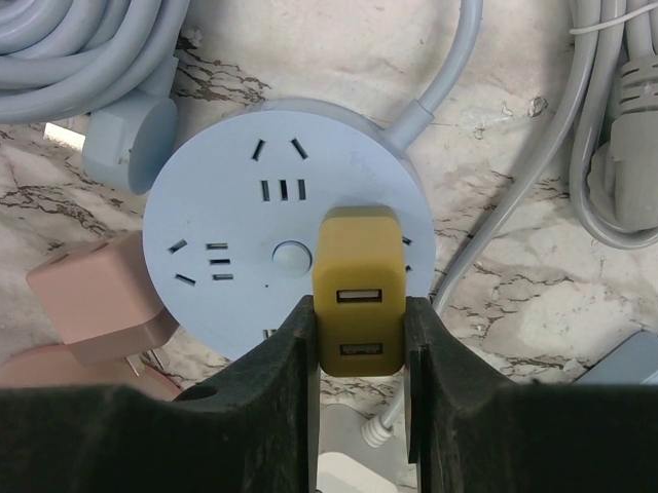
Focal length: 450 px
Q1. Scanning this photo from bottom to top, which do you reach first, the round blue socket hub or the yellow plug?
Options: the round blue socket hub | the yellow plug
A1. the yellow plug

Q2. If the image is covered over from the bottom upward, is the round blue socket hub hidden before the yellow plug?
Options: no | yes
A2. no

